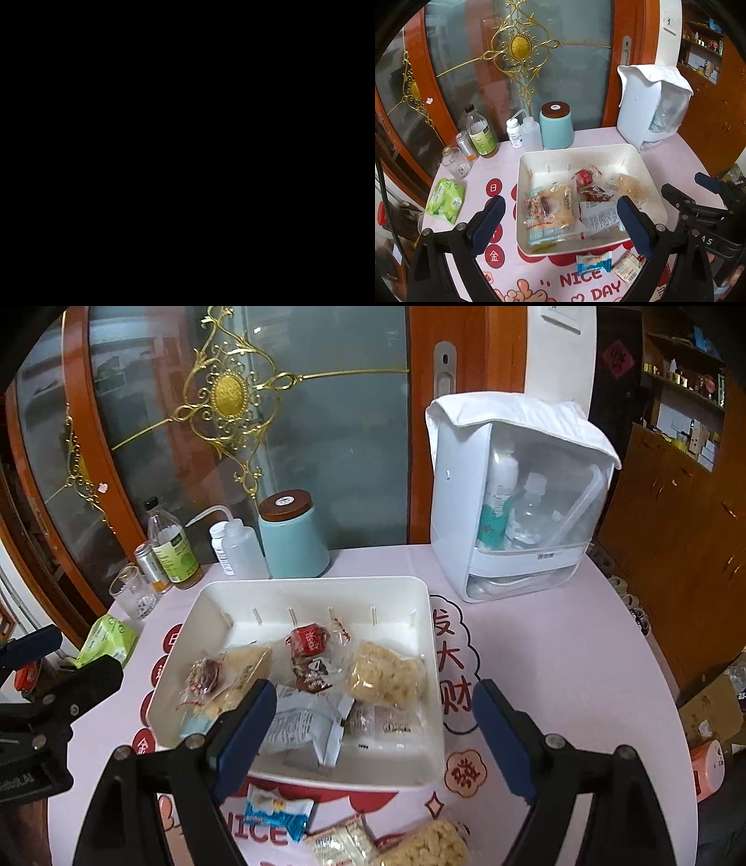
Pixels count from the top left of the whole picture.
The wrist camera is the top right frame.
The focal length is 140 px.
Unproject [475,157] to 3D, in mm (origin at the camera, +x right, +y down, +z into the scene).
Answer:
(-306, 1, 456)

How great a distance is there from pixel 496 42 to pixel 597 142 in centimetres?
47.6

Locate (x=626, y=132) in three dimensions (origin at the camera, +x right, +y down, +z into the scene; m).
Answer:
(0.242, -0.089, 0.470)

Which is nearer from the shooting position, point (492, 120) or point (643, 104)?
point (643, 104)

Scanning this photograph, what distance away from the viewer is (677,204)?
0.110 metres

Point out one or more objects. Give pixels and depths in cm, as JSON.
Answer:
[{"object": "green tissue pack", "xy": [446, 200], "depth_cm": 31.0}]

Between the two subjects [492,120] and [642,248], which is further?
[492,120]

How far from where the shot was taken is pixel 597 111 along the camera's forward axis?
1.817 feet

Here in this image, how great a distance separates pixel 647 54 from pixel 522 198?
1.995 feet

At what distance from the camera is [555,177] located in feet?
1.340

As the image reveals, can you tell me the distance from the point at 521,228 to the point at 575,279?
16.8 centimetres

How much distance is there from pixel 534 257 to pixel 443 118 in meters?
0.539

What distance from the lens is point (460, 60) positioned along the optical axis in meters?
0.285

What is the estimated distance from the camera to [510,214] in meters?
0.337

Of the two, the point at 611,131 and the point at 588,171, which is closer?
the point at 588,171

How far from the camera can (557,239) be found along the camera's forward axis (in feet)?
0.833

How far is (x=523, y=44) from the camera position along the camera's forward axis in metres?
0.308

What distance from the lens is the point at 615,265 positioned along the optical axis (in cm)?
23.2
